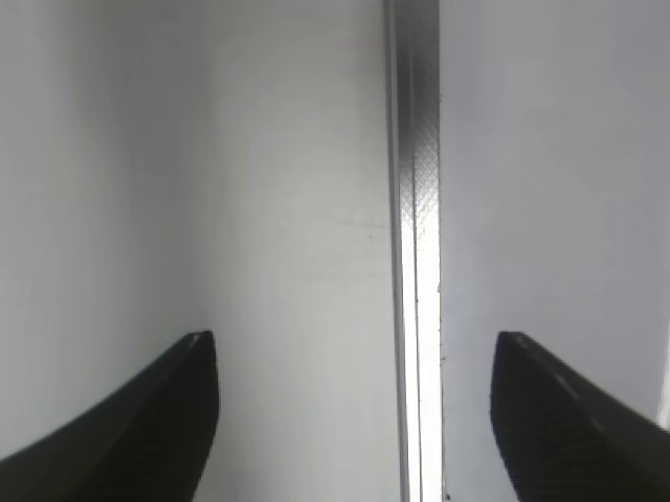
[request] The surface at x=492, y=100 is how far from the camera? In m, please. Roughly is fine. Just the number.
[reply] 0.20
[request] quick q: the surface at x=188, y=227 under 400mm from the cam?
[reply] Yes.
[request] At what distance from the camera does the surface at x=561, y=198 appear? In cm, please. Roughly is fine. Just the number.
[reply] 21
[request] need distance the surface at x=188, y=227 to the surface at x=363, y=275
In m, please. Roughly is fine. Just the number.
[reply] 0.08
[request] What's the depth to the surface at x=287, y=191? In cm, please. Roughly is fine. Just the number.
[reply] 21
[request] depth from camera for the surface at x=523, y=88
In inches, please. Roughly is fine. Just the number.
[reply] 8
